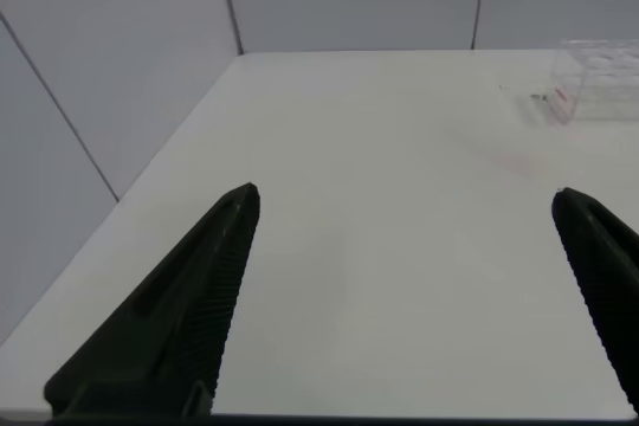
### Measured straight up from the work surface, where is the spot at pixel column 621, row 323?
It's 164 millimeters up.

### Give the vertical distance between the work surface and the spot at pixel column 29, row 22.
It's 156 millimeters up.

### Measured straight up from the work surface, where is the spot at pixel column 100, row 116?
It's 72 millimeters up.

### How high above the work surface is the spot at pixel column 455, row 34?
Its height is 22 millimeters.

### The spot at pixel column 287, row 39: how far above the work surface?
It's 18 millimeters up.

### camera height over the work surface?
It's 240 millimeters up.

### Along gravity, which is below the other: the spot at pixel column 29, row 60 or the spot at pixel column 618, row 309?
It's the spot at pixel column 29, row 60.

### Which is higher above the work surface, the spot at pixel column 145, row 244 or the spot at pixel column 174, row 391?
The spot at pixel column 174, row 391 is higher.

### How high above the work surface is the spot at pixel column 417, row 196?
It's 0 millimeters up.

